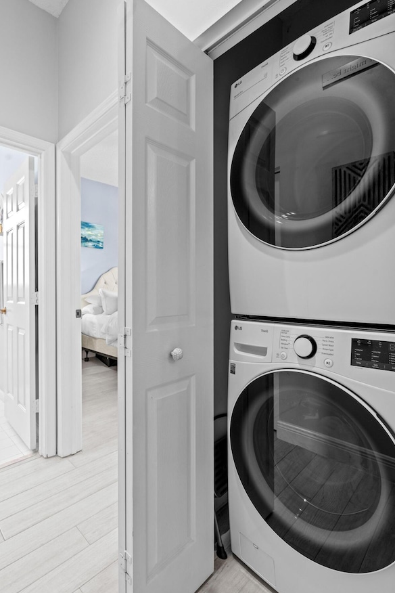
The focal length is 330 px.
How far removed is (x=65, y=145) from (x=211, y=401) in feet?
5.76

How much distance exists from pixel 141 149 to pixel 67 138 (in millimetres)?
1298

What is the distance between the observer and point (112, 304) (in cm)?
454

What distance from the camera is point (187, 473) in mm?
1176

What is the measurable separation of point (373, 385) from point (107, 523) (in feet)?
4.67

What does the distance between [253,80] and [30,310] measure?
1.85 metres

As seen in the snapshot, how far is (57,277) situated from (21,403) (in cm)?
99

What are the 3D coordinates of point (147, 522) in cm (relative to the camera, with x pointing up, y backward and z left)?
(-69, -103, 15)

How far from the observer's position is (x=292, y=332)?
1.10 metres

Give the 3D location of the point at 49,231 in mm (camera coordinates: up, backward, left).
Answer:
(418, -2123, 951)

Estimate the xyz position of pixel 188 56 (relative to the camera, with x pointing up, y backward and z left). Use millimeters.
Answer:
(830, -1144, 32)

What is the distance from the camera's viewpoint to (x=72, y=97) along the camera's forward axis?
200 centimetres

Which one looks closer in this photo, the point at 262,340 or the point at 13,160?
the point at 262,340

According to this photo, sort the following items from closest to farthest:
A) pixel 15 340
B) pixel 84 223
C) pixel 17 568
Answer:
pixel 17 568, pixel 15 340, pixel 84 223

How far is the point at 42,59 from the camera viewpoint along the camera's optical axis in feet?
6.86

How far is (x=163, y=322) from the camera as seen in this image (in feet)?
3.54

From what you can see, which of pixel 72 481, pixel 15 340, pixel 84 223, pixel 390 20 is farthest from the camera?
pixel 84 223

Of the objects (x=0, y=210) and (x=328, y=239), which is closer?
(x=328, y=239)

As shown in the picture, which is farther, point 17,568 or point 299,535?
point 17,568

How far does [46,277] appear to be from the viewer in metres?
2.13

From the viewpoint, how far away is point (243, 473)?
1252mm

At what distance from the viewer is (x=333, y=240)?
39.2 inches

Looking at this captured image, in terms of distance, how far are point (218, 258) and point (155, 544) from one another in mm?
1026
